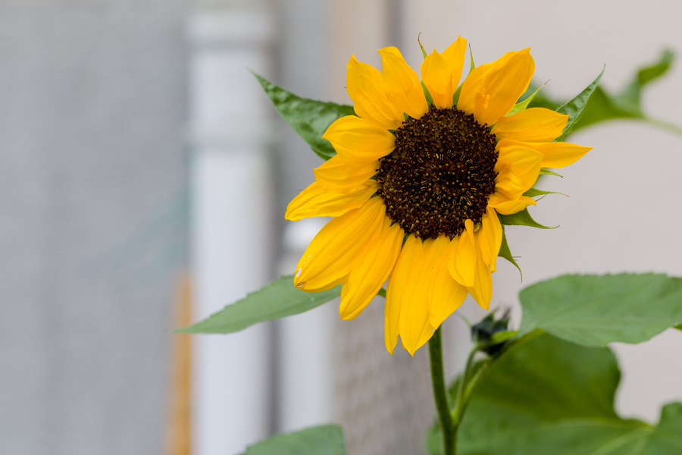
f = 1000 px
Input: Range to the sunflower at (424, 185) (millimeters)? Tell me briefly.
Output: Roughly 429 millimetres.
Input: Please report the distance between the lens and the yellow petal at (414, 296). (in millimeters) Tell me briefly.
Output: Depth: 403 millimetres.
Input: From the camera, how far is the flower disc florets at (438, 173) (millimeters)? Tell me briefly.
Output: Somewhere near 419 millimetres.
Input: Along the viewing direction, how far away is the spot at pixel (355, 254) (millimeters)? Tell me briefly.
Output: Approximately 420 millimetres.
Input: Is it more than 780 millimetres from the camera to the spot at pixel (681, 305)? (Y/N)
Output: N
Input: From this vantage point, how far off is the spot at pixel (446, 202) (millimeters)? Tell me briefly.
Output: Looks like 422 millimetres.
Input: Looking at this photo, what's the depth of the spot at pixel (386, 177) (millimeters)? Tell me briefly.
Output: Depth: 432 millimetres.
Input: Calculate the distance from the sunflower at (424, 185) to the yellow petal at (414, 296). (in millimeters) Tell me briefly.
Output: Looks like 53 millimetres.
